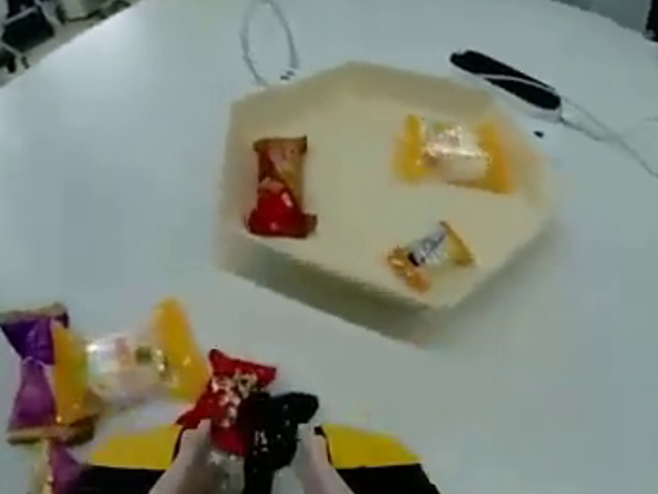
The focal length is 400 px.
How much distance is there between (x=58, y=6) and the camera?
3.166 metres

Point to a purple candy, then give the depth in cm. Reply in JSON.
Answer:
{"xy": [35, 367], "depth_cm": 15.1}

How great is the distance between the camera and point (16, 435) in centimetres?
13.0

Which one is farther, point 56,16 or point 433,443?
point 56,16

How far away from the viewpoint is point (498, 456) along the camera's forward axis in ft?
0.490

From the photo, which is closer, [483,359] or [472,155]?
[483,359]

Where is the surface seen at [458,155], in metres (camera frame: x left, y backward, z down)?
(-0.083, -0.242, -0.056)

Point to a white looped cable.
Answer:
(266, 35)

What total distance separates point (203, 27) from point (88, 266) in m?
0.413

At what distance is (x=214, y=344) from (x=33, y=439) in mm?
105

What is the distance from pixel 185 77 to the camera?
0.375 m

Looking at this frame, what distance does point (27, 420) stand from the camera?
135mm

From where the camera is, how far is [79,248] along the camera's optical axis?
226 mm

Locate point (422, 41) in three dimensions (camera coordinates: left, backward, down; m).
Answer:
(-0.117, -0.416, -0.234)

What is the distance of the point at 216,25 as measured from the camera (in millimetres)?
479

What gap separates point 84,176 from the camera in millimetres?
275

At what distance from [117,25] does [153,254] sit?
58.0 centimetres

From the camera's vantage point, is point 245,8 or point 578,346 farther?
point 245,8

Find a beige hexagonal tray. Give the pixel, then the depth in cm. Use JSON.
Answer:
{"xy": [361, 178], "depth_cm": 25.1}

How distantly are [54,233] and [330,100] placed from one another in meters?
0.229

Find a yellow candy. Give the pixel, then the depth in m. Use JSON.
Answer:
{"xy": [123, 363], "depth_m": 0.159}

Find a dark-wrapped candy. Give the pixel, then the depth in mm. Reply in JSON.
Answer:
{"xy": [271, 435], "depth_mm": 149}

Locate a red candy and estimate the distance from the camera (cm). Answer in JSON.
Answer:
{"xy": [231, 388], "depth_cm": 16.0}
